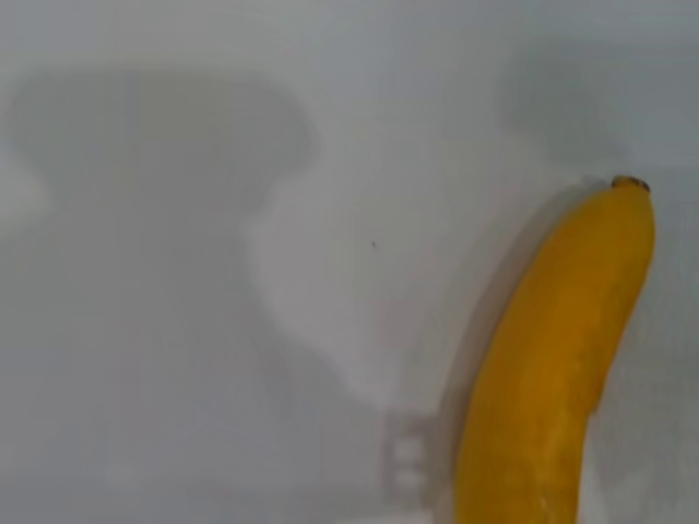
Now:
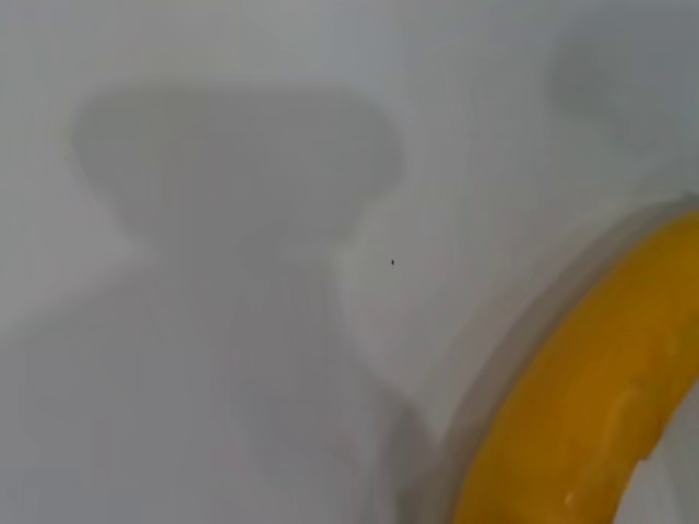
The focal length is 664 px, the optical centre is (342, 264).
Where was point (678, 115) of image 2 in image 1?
[615, 135]
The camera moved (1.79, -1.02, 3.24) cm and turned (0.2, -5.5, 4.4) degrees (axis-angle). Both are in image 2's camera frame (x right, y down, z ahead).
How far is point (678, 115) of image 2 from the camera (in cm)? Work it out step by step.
Same point in image 1: (615, 135)
Lens distortion: small
With the camera's turn undone = (615, 135) rotated by (-0.2, 5.5, -4.4) degrees = (681, 108)
Shift in y = 108 - 115 = -7 px, too small to triangulate
Depth ~ 23.0 cm
